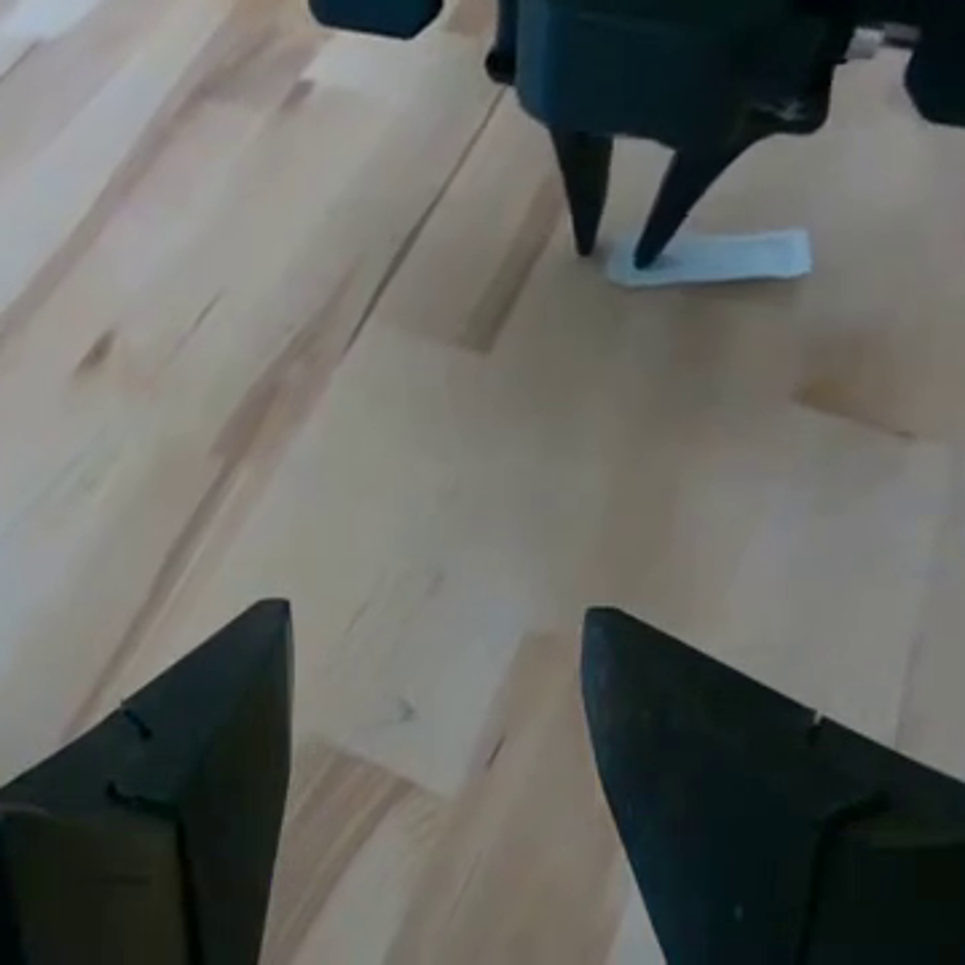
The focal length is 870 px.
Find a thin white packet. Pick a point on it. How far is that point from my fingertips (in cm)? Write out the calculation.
Where the fingertips would meet: pixel (447, 642), depth ≈ 11.0 cm
Thin white packet: pixel (709, 258), depth ≈ 27.9 cm
Forward = object depth − fingertip depth = 27.9 − 11.0 = 16.9 cm
Right of the fingertips ≈ 10.0 cm
Down from the fingertips ≈ -9.4 cm
Distance = √(forward² + right² + down²) = √(16.9² + 10.0² + (-9.4)²) = 21.8 cm
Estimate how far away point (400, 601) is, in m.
0.236
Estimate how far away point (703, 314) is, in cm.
26.9
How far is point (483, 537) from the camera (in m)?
0.241
